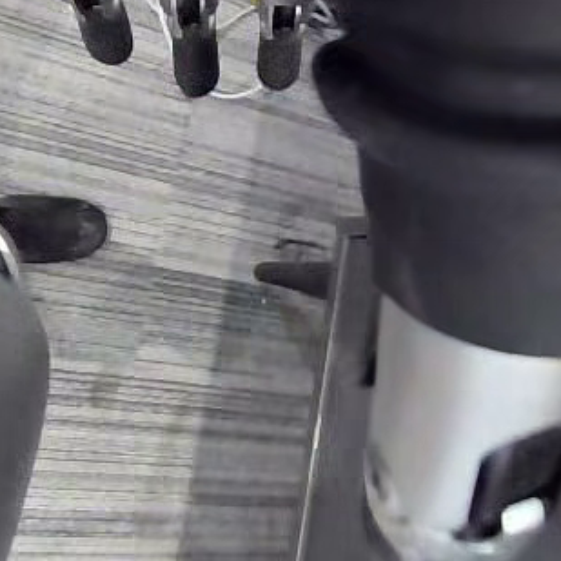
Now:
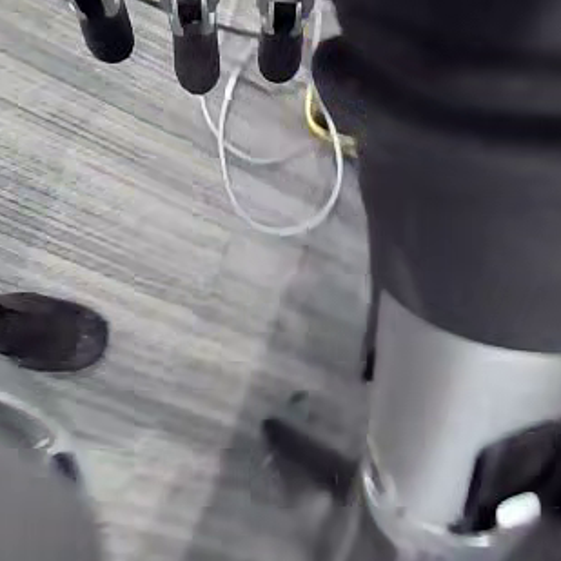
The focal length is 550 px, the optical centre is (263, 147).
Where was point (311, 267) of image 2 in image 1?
[272, 127]
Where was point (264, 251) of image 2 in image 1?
[224, 118]
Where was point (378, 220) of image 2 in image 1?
on the gripper
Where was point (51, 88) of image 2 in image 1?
out of view
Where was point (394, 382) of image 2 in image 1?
on the gripper
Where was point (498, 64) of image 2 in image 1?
on the gripper
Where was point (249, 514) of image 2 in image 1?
[255, 354]
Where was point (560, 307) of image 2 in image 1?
on the gripper
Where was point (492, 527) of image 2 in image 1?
on the gripper
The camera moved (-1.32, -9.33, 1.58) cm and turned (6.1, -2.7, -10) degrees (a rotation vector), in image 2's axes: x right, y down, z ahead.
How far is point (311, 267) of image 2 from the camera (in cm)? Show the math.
Match in image 1: (272, 127)
Lens distortion: small
Corrected for the turn = (272, 127) rotated by (-6.1, 2.7, 10) degrees = (296, 190)
Parallax in y = 190 - 267 = -77 px
Pixels from centre = 190 - 147 = 43 px
Depth = (focal length · move down - pixels from centre · move ahead) / parallax = (550 · (-9.33) - 43 · 1.58) / (-77) = (-5131.5 - 67.94) / (-77) = -5199.44 / (-77) = 67.5 cm
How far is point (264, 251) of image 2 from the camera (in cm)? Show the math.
Match in image 1: (224, 118)
Lens distortion: small
Corrected for the turn = (224, 118) rotated by (-6.1, 2.7, 10) degrees = (250, 172)
Parallax in y = 172 - 251 = -79 px
Pixels from centre = 172 - 147 = 25 px
Depth = (focal length · move down - pixels from centre · move ahead) / parallax = (550 · (-9.33) - 25 · 1.58) / (-79) = (-5131.5 - 39.5) / (-79) = -5171 / (-79) = 65.5 cm
